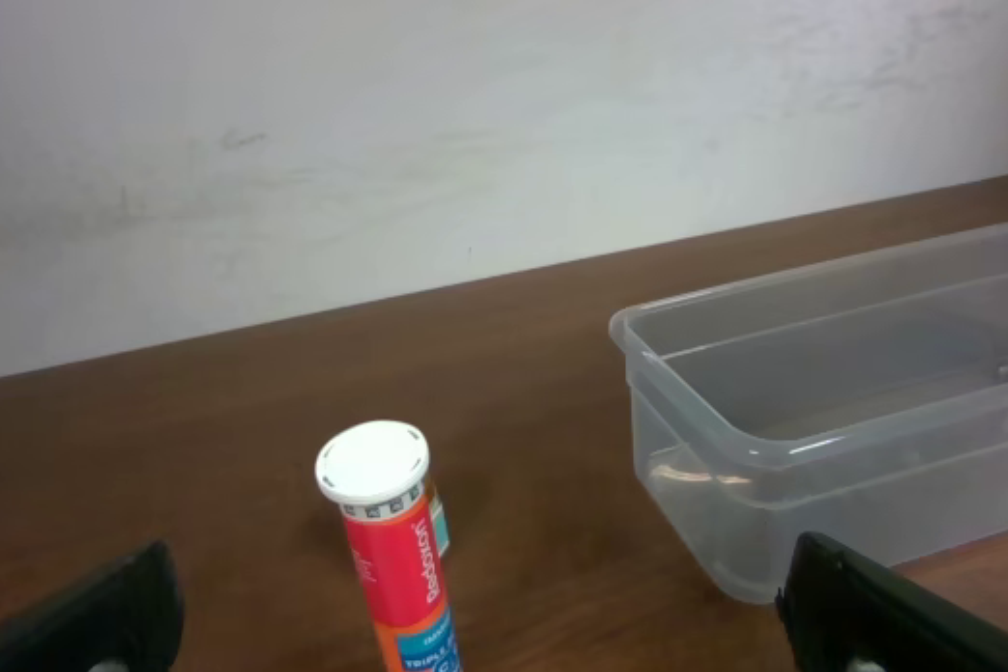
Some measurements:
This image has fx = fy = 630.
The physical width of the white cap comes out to 3 cm.
